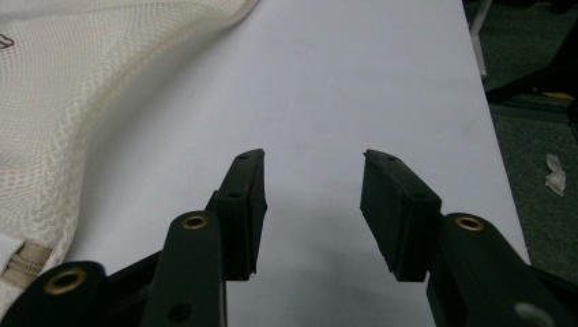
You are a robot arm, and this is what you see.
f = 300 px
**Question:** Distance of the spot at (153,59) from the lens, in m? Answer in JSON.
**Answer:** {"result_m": 0.194}

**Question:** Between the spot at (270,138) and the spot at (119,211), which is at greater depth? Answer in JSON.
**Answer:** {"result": "spot at (270,138)"}

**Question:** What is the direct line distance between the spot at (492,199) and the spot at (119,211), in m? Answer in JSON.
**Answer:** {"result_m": 0.181}

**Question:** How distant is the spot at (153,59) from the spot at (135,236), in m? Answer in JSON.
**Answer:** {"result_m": 0.119}

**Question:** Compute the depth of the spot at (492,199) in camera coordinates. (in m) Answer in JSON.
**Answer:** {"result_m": 0.138}

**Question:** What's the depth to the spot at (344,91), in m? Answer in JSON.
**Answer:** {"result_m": 0.194}

